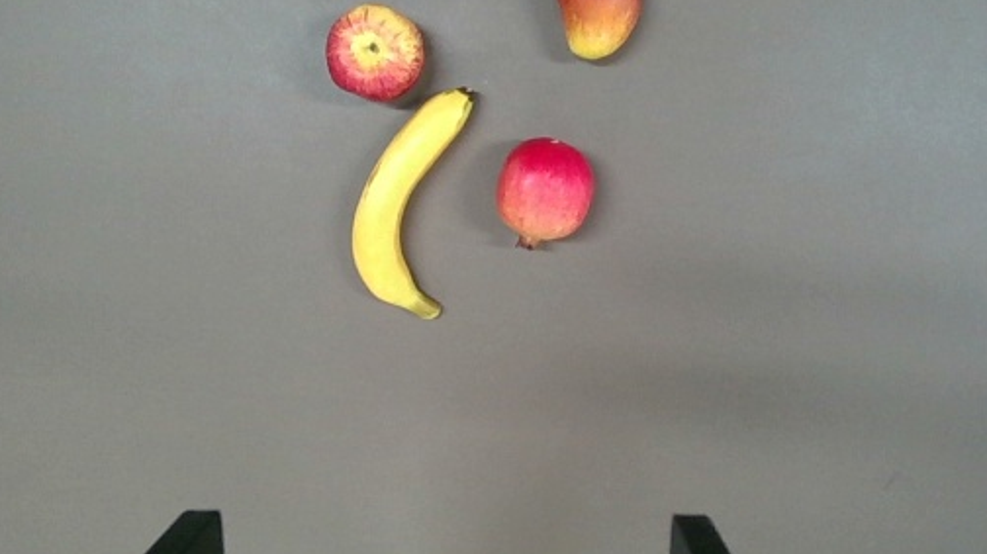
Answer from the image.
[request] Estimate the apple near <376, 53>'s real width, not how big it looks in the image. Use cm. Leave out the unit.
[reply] 7.3
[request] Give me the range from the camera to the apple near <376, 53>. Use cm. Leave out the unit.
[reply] 56.0
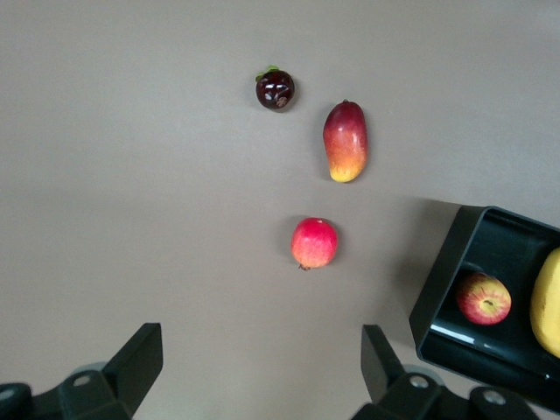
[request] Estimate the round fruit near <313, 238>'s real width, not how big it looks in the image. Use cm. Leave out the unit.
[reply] 7.1
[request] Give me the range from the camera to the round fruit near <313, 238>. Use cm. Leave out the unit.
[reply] 52.1
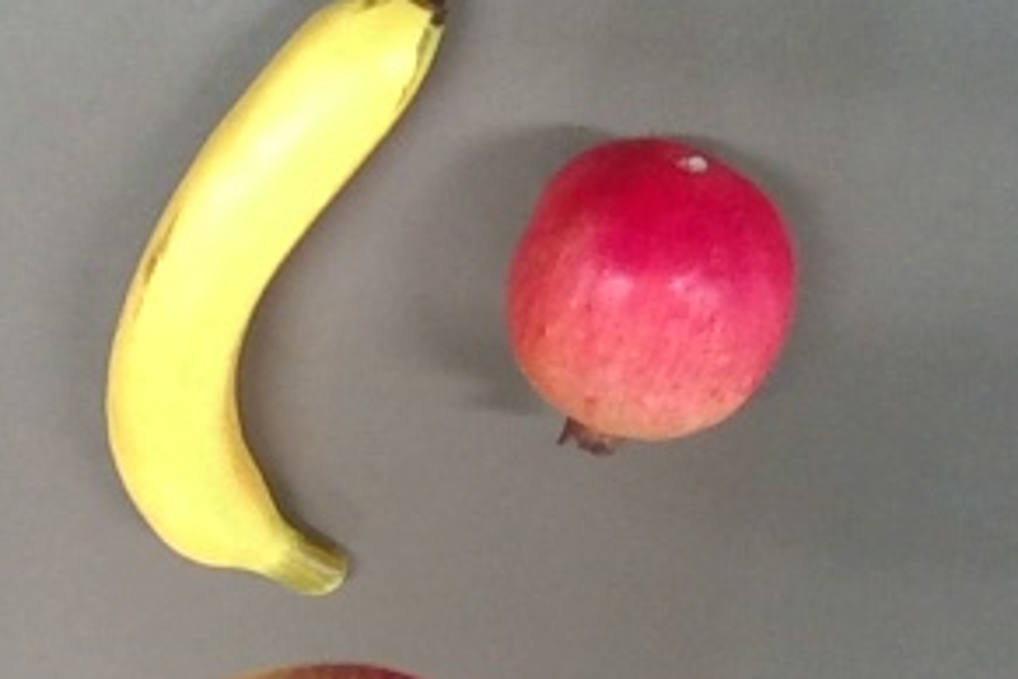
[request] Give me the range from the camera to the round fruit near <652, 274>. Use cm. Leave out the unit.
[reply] 33.7
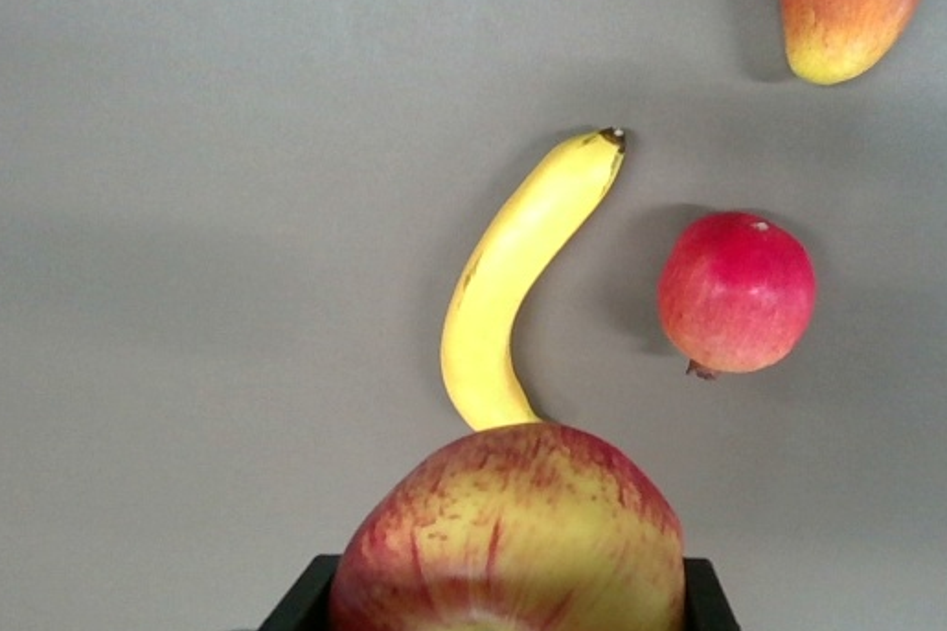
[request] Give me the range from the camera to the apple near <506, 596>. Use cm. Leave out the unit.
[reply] 11.9
